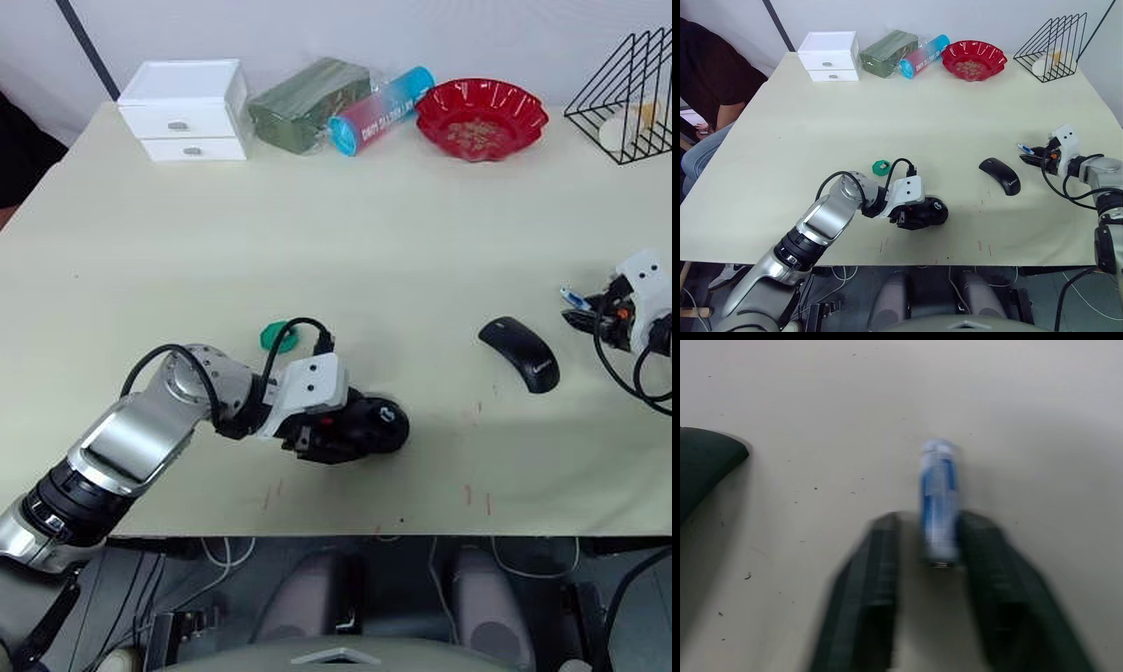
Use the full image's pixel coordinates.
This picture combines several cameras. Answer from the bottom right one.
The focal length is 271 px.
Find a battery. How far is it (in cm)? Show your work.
Position in the image: (939, 488)
Endpoints: (921, 503), (959, 502)
Span in pixels = sqrt((959 - 921)**2 + (503 - 502)**2) = 38 px
Actual span ~ 1.4 cm
Distance from the camera = focal length * actual span / span in pixels = 271 * 1.4 / 38 = 10.0 cm
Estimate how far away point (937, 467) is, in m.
0.104
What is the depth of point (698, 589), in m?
0.091
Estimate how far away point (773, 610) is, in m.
0.088
